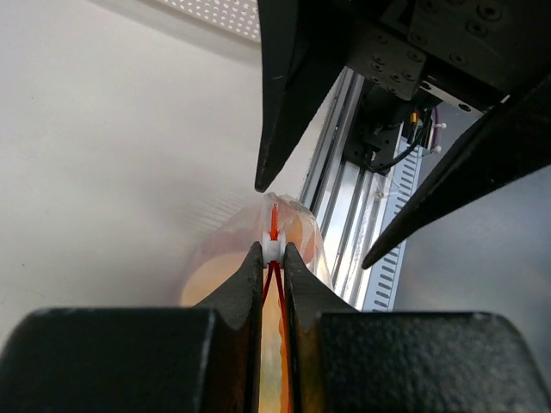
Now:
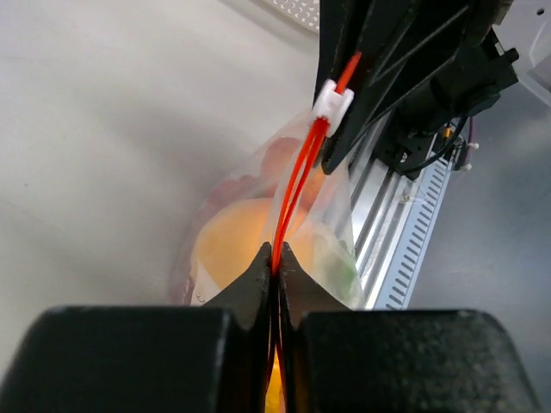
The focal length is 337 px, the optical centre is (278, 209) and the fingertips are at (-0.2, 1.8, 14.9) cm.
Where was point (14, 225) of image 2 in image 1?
[21, 305]
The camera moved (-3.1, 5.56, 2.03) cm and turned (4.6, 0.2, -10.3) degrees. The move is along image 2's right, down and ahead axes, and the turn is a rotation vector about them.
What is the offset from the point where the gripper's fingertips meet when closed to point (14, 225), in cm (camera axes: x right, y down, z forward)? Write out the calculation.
Same point in image 1: (21, 305)
Lens distortion: small
Corrected for the turn = (21, 305) rotated by (-4.6, -0.2, 10.3) degrees = (-2, 286)
Disparity in y = 286 − 225 = 61 px
Pixels from centre = 286 − 209 = 77 px
Depth = (focal length × move down − pixels from centre × move ahead) ÷ disparity = (337 × 5.56 − 77 × 2.03) ÷ 61 = (1873.72 − 156.31) ÷ 61 = 1717.41 ÷ 61 = 28.2 cm
Right of the camera ≈ -22.4 cm
Down from the camera ≈ 1.4 cm
From the fingertips = (right, down, depth) − fingertips = (-22.4, 1.4, 28.2) − (-0.2, 1.8, 14.9) = (-22.2, -0.4, 13.3) cm
If I closed now, would that point be between the fingertips? no
